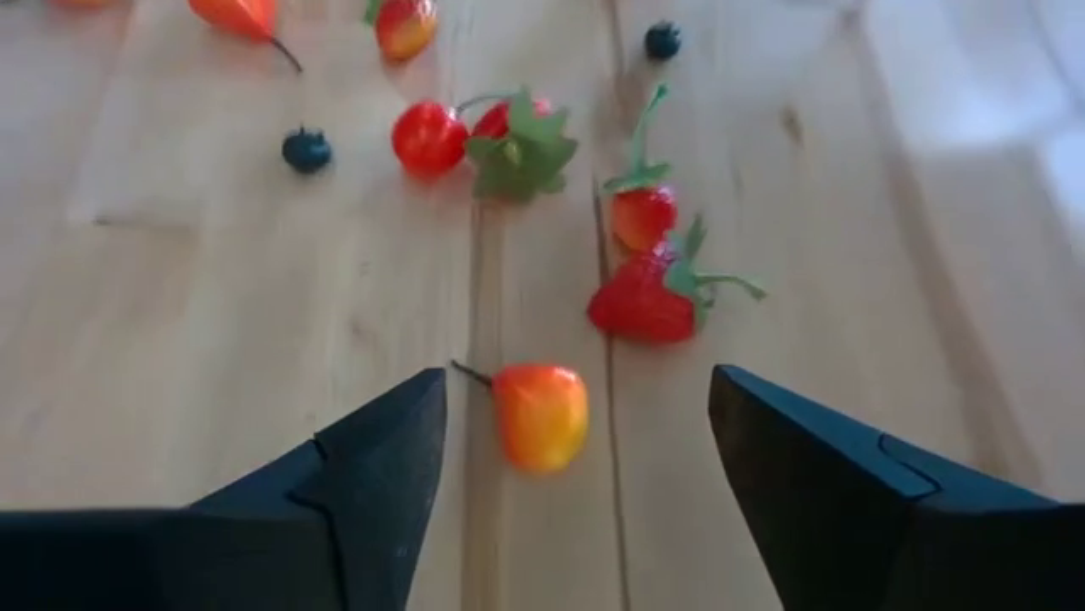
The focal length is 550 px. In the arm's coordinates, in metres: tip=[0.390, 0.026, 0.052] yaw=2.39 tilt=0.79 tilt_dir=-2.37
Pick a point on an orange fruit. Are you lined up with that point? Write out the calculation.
Orange fruit: pixel (541, 416)
Spot straight below the gripper: (568, 435)
Gap right in the picture ≈ -0.008 m
Gap up in the picture ≈ 0.005 m
Picture right, in the arm's axes = (cos(yaw), sin(yaw)) = (cos(2.39), sin(2.39)) = (-0.731, 0.683)
Picture up, in the arm's axes = (-sin(yaw), cos(yaw)) = (-0.683, -0.731)
Move = gap right × picture right + gap up × picture up = -0.008 × (-0.731, 0.683) + 0.005 × (-0.683, -0.731) = (0.002, -0.009) m
Goal = tip + move = (0.390, 0.026) + (0.002, -0.009) = (0.392, 0.017) m
Distance to move = √(0.002² + (-0.009)²) = 0.009 m
Lined up (within 0.02 m)? 0.009 < 0.02, so yes
